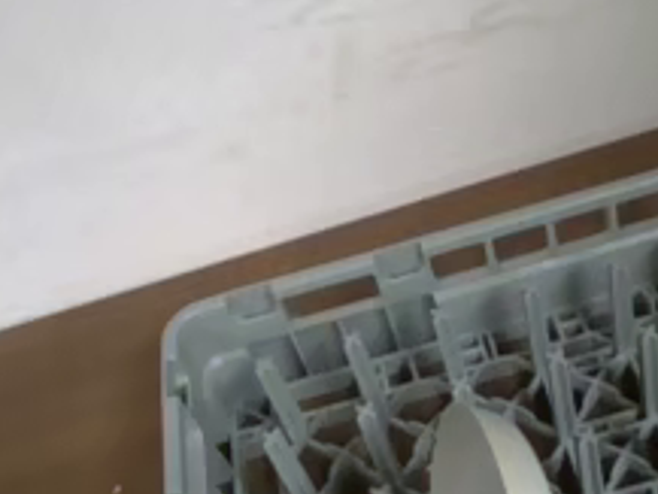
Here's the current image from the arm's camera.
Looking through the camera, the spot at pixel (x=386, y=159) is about 75 cm away.
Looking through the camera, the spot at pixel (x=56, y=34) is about 65 cm away.
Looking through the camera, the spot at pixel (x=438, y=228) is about 76 cm away.
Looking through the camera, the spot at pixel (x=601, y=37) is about 70 cm away.
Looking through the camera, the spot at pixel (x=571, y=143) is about 76 cm away.
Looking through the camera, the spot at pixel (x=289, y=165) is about 74 cm away.
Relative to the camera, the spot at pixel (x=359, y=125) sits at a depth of 73 cm.
